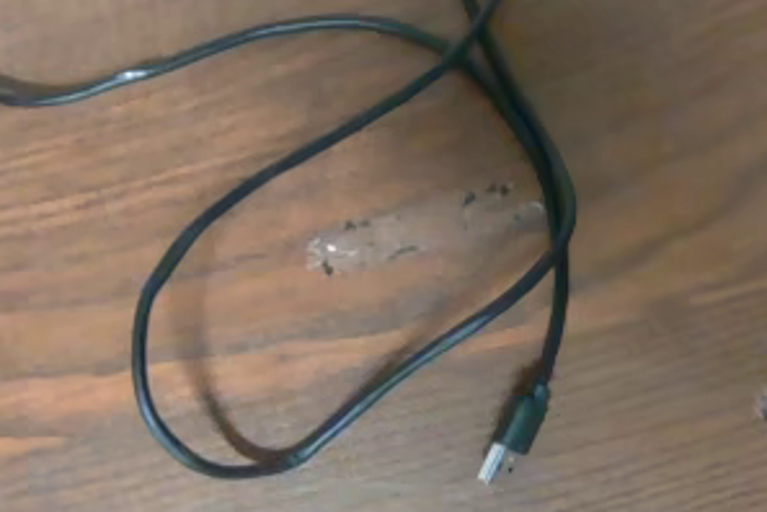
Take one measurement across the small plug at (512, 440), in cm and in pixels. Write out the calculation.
Real span ≈ 3.5 cm
Opposite edges: (491, 483), (541, 383)
Span in the image = √((541 − 491)² + (483 − 383)²) = 112 px
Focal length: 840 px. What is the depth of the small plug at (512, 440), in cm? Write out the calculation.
Distance = focal length × real span ÷ span in the image = 840 × 3.5 ÷ 112 = 26.2 cm
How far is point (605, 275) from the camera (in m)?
0.276
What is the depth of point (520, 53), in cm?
29.8
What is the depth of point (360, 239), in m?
0.292
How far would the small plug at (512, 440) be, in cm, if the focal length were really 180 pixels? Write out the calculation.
Distance = focal length × real span ÷ span in the image = 180 × 3.5 ÷ 112 = 5.6 cm
